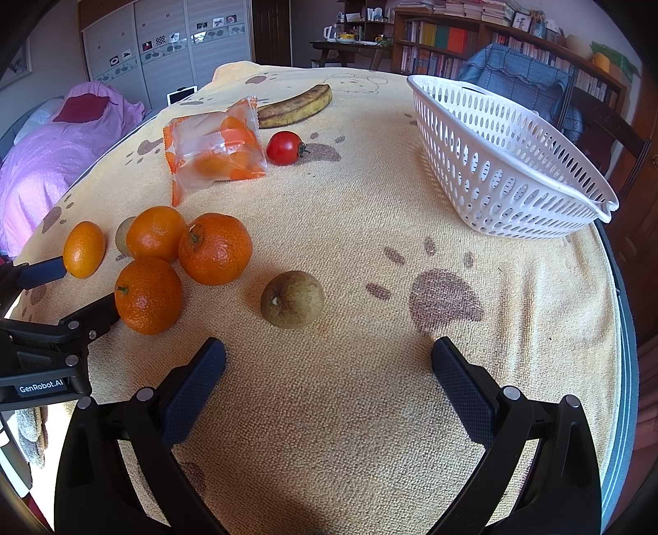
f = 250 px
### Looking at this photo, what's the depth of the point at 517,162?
7.7 cm

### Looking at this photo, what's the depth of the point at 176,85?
229.2 cm

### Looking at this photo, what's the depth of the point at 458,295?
12.7 cm

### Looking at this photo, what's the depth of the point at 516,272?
13.4 cm

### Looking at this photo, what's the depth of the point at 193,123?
14.8 cm

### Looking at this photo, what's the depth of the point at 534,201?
9.2 cm

